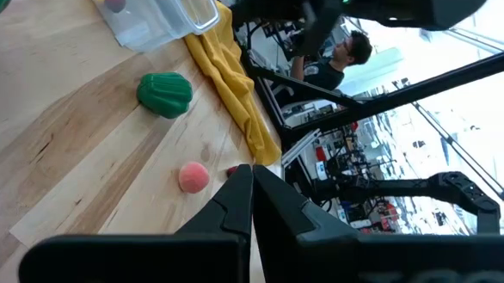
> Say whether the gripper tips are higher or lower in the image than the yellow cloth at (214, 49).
Lower.
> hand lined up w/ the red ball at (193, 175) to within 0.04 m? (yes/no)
No.
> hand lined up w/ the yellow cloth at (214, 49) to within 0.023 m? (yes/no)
No.
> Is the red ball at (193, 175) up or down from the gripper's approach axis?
down
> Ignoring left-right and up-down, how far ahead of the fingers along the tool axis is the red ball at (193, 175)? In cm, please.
17.0
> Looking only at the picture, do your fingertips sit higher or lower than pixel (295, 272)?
Higher.
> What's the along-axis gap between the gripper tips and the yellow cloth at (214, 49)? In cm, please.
42.7
